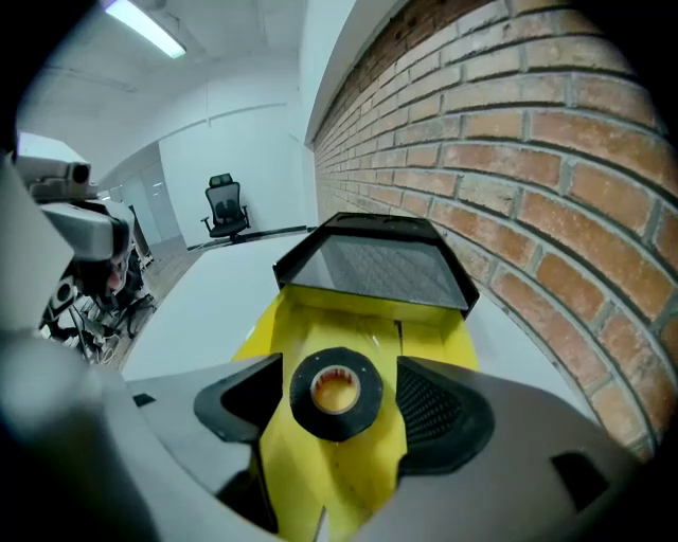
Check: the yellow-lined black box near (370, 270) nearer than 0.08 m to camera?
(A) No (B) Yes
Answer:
(A) No
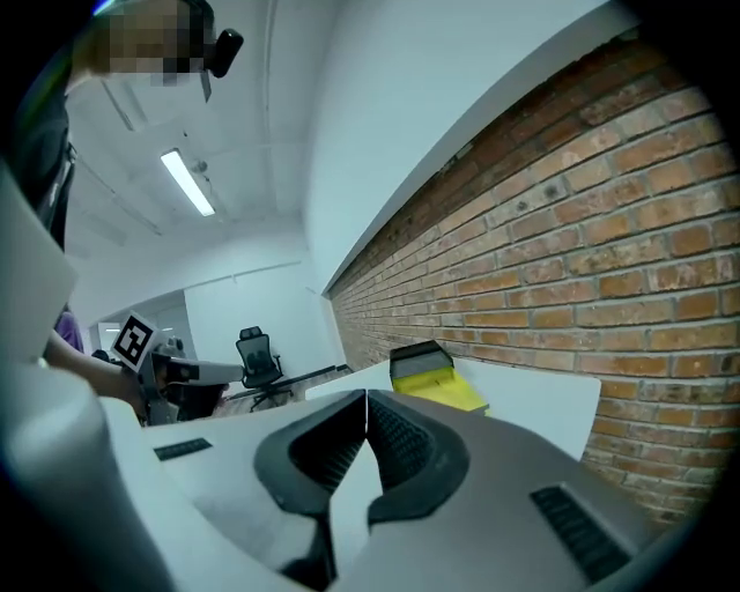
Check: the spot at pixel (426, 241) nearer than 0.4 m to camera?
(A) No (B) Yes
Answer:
(A) No
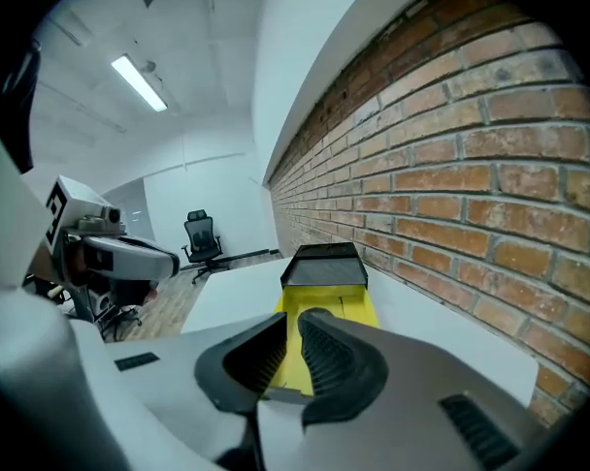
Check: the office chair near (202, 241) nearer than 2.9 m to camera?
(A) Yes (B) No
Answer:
(A) Yes
